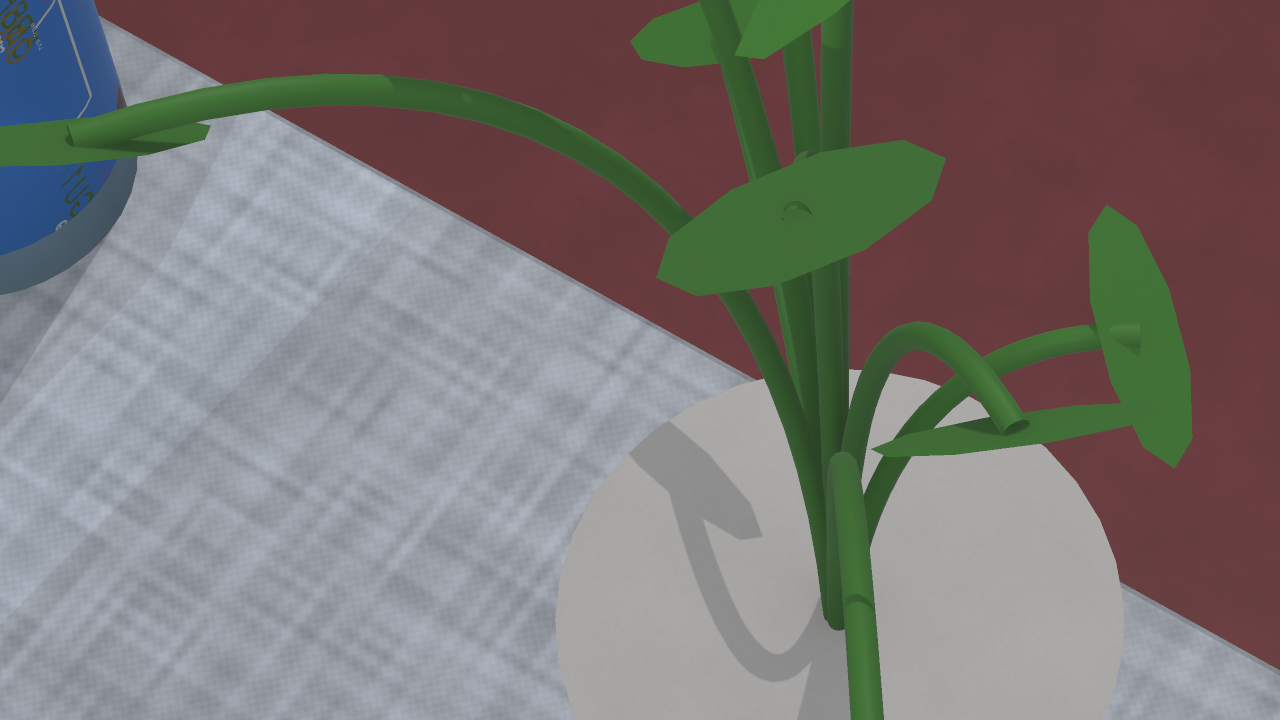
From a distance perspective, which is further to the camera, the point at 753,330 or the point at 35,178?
the point at 35,178

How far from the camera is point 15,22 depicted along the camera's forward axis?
691 mm

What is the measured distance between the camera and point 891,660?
0.600 metres

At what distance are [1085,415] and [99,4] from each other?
1.553 m

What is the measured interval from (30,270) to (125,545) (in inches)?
2.75

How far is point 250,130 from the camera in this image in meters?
0.775

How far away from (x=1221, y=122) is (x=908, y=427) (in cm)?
134.9

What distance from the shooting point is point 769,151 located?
49.1 centimetres

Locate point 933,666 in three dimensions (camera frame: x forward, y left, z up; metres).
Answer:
(0.599, -0.051, -0.053)

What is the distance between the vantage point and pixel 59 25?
70.6cm

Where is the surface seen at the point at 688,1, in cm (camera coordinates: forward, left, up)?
(192.3, -2.7, 19.9)

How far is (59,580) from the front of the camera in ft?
2.360

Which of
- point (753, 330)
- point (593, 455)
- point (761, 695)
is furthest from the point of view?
point (593, 455)

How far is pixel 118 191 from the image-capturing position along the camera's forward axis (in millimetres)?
761

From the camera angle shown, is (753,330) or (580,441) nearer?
(753,330)

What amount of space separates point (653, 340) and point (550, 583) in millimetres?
62

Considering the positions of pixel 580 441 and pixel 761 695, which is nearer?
pixel 761 695

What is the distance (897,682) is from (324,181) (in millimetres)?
225

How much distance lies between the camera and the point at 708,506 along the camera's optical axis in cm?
61.8

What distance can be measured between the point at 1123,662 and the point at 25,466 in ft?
0.766

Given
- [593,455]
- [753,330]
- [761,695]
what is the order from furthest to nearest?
[593,455] → [761,695] → [753,330]

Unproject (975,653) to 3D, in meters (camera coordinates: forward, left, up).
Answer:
(0.600, -0.058, -0.051)

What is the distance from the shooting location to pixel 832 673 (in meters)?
0.600
